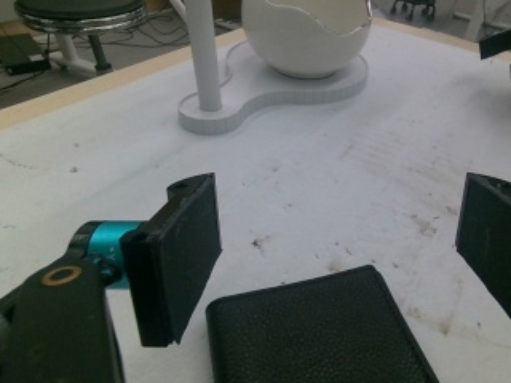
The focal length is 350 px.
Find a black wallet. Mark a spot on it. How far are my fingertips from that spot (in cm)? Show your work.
Where the fingertips would meet: at (337, 214), depth ~ 11.4 cm
Black wallet: at (313, 331), depth ~ 16.2 cm
Ahead = object depth - fingertip depth = 16.2 - 11.4 = 4.8 cm
Right of the fingertips ~ -0.7 cm
Down from the fingertips ~ 5.8 cm
Total distance = sqrt(ahead**2 + right**2 + down**2) = sqrt(4.8**2 + (-0.7)**2 + 5.8**2) = 7.6 cm
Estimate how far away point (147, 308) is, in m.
0.073
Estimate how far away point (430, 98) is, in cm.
39.8
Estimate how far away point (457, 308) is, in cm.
19.7
